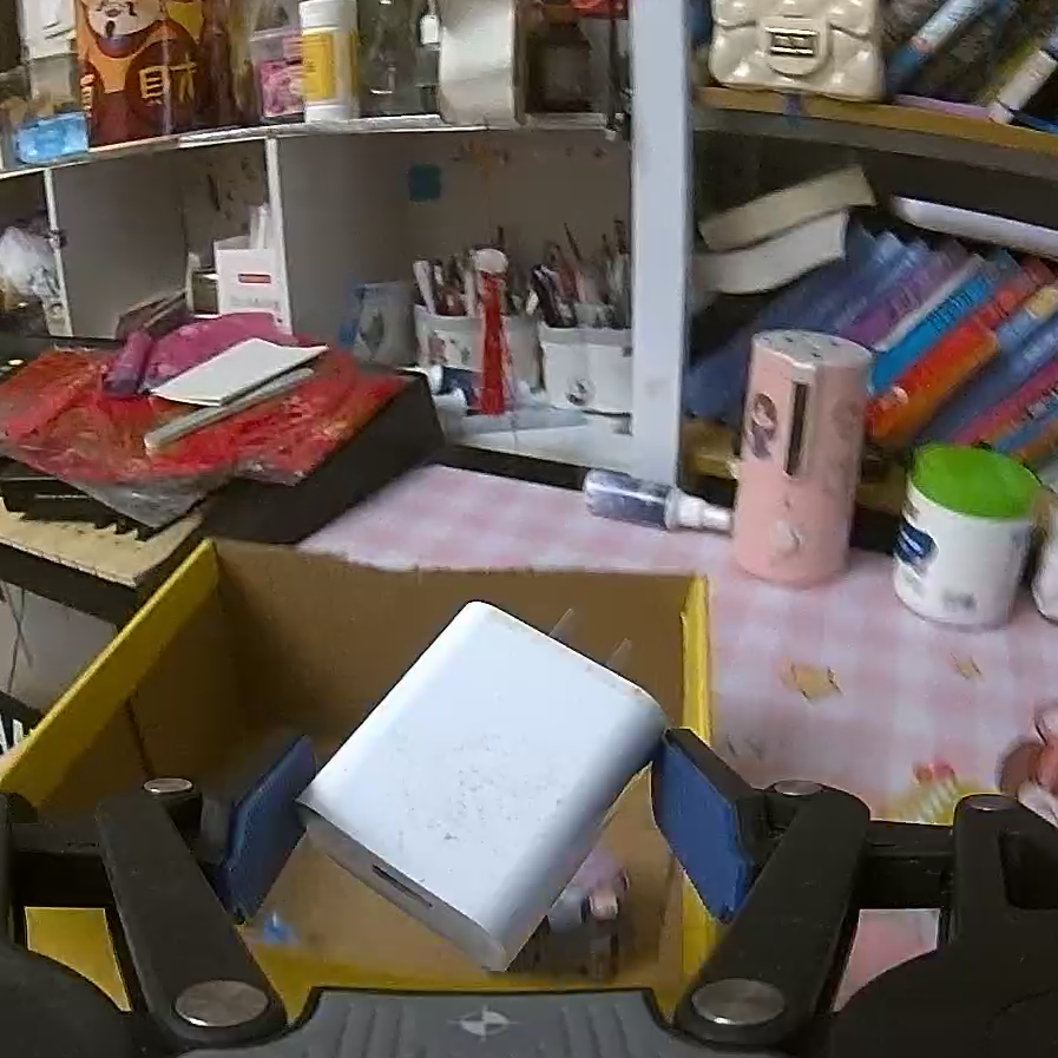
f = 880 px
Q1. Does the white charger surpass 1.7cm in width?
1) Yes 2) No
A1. 1)

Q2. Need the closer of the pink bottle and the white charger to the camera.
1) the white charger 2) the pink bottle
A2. 1)

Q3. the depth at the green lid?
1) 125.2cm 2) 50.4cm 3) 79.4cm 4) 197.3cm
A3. 2)

